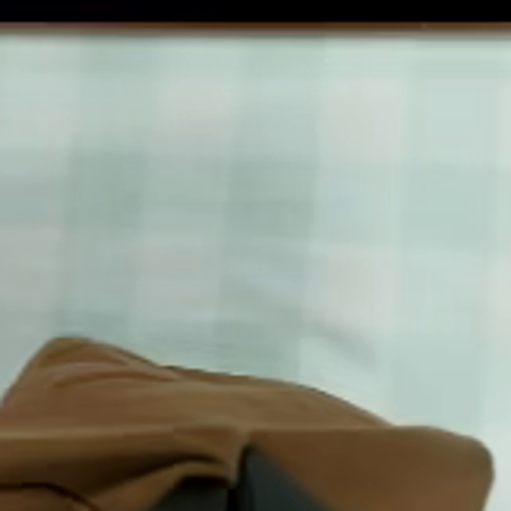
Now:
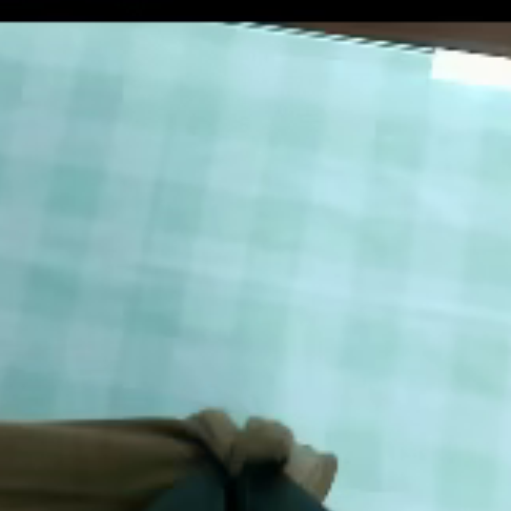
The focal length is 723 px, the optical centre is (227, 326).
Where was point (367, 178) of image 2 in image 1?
[403, 271]
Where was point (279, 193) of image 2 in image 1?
[258, 312]
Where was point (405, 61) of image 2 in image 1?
[453, 56]
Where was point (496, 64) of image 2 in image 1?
out of view
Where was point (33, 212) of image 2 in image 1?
out of view
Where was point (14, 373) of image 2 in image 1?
out of view
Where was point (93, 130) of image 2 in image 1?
out of view
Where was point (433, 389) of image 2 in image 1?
out of view
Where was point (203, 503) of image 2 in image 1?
on the gripper
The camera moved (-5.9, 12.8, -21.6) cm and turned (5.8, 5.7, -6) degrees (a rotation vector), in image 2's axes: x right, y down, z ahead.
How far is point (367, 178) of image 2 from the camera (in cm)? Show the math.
Match in image 1: (403, 271)
Lens distortion: small
With the camera's turn undone = (403, 271) rotated by (-5.8, -5.7, 6) degrees = (329, 359)
Parallax in y = 359 − 178 = 181 px
Pixels from centre = 359 − 326 = 33 px
Depth = (focal length × move down − pixels from centre × move ahead) / parallax = (723 × 12.8 − 33 × (-21.6)) / 181 = (9254.4 − (-712.8)) / 181 = 9967.2 / 181 = 55.1 cm
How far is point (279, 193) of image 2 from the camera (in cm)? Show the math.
Match in image 1: (258, 312)
Lens distortion: small
With the camera's turn undone = (258, 312) rotated by (-5.8, -5.7, 6) degrees = (184, 385)
Parallax in y = 385 − 193 = 192 px
Pixels from centre = 385 − 326 = 59 px
Depth = (focal length × move down − pixels from centre × move ahead) / parallax = (723 × 12.8 − 59 × (-21.6)) / 192 = (9254.4 − (-1274.4)) / 192 = 10528.8 / 192 = 54.8 cm
